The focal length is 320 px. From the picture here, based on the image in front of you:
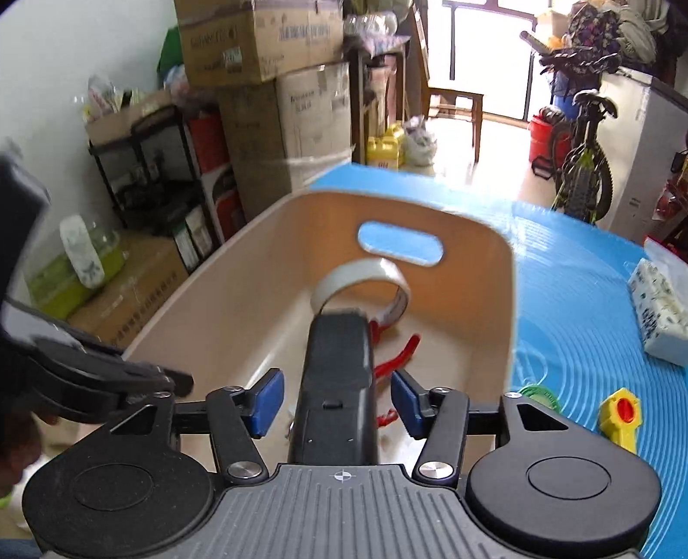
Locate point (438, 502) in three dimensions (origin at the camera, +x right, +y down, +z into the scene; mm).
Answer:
(17, 39, 46)

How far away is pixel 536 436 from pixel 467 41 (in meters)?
3.132

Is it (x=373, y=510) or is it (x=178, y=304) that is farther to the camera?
(x=178, y=304)

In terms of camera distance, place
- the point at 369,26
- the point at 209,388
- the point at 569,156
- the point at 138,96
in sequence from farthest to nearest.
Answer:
1. the point at 369,26
2. the point at 569,156
3. the point at 138,96
4. the point at 209,388

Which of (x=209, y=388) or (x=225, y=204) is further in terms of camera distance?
(x=225, y=204)

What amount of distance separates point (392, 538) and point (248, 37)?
2.762ft

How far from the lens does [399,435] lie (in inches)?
9.00

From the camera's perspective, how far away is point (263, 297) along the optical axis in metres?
0.281

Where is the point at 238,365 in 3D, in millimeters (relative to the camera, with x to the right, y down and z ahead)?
(-92, 73, 265)

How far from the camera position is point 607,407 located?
0.202m

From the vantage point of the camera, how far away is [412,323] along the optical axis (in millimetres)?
309

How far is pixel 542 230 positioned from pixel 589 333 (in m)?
0.197

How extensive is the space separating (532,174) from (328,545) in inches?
82.35

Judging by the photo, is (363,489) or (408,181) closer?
(363,489)

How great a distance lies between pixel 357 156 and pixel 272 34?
26.82 inches

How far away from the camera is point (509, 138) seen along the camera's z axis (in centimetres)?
212.2

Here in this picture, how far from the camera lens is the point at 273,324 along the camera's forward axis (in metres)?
0.302

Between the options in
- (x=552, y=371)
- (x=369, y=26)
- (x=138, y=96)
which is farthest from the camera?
(x=369, y=26)

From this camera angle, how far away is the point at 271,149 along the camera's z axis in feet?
2.839

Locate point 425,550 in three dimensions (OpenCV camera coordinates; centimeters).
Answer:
(1.3, 4.1, 3.5)

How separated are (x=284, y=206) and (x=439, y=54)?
290.3cm

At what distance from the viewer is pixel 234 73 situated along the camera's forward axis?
0.654m

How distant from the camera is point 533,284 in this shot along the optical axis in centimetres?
34.6
